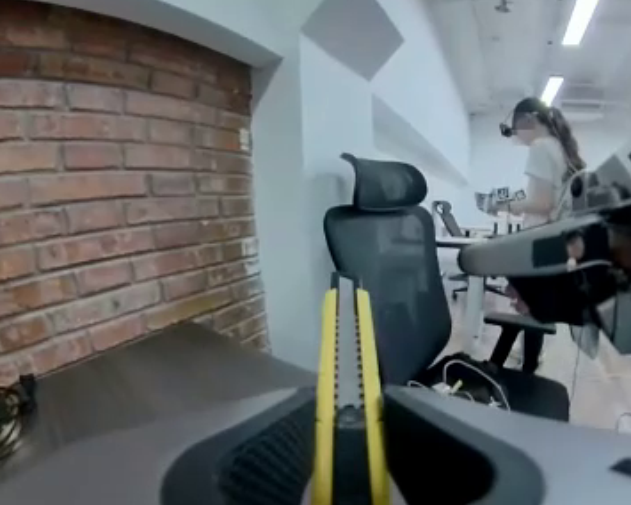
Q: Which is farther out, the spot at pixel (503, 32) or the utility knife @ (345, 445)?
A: The spot at pixel (503, 32)
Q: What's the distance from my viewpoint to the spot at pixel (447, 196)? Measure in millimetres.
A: 3200 millimetres
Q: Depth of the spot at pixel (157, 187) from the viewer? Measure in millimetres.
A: 555 millimetres
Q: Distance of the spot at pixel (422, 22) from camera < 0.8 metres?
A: No
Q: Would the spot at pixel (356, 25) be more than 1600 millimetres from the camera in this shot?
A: No
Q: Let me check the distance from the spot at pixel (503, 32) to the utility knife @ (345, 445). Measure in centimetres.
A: 410.4 centimetres
